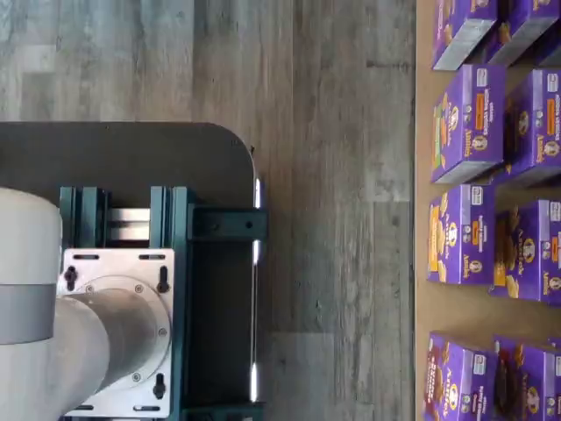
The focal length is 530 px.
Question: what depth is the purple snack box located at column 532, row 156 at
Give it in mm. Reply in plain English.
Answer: The camera is separated from the purple snack box located at column 532, row 156 by 731 millimeters.

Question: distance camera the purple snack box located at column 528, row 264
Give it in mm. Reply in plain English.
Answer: Measured from the camera, the purple snack box located at column 528, row 264 is 743 millimeters away.

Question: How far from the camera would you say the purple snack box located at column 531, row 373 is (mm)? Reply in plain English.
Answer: The distance from the camera to the purple snack box located at column 531, row 373 is 734 millimeters.

